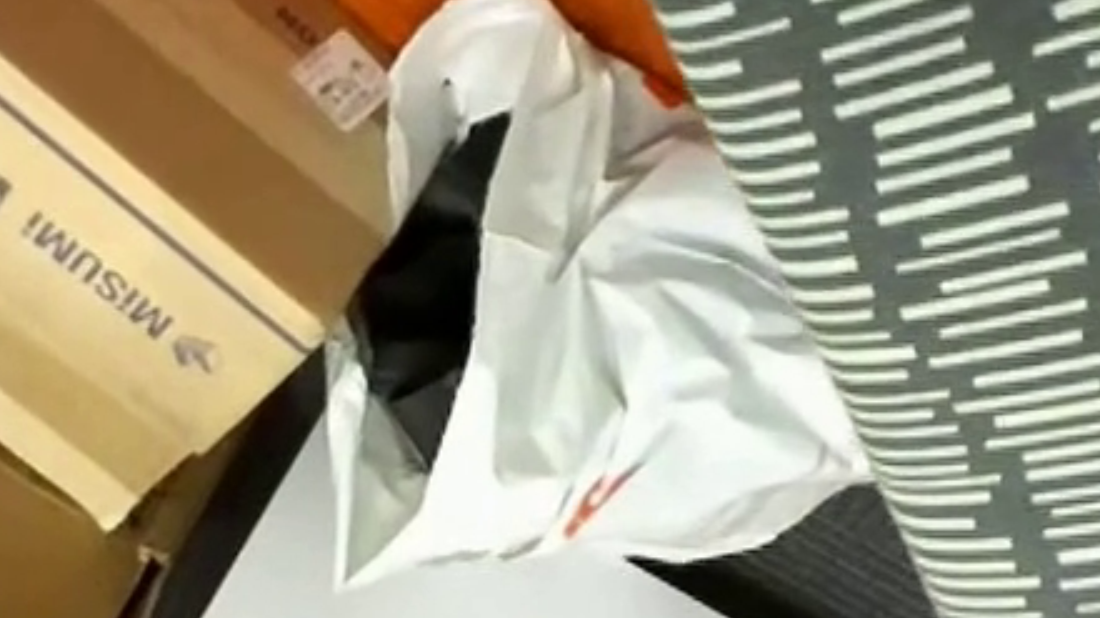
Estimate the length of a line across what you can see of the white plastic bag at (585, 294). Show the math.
Physical span ≈ 32.0 cm
Edge pixels: (565, 23), (606, 554)
Apparent span = √((606 - 565)² + (554 - 23)²) = 533 px
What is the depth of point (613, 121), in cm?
99.0
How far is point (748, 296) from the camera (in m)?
1.022
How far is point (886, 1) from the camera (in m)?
0.294
